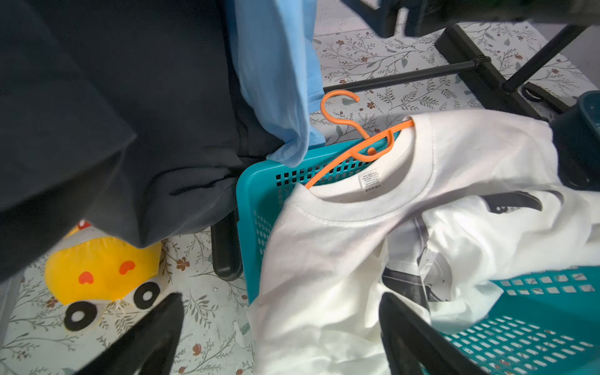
What's the remaining forward stroke to the white t-shirt seen at (357, 233)?
a. 100 millimeters b. 217 millimeters
Answer:
a.
Where does the white t-shirt seen at (357, 233) sit laterally compared with the fingertips?
a. right: 70 millimeters b. left: 70 millimeters
Answer:
a.
